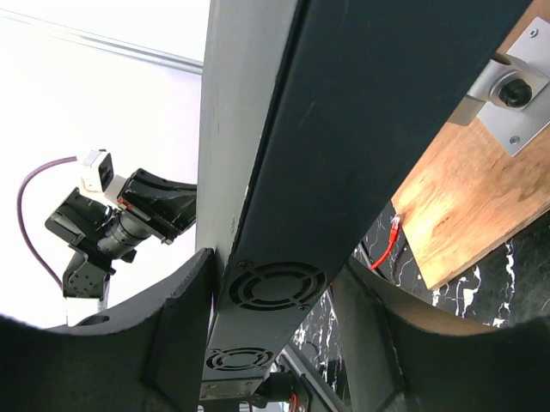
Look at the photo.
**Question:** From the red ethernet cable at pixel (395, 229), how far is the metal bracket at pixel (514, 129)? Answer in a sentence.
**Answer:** The straight-line distance between the red ethernet cable at pixel (395, 229) and the metal bracket at pixel (514, 129) is 21.5 centimeters.

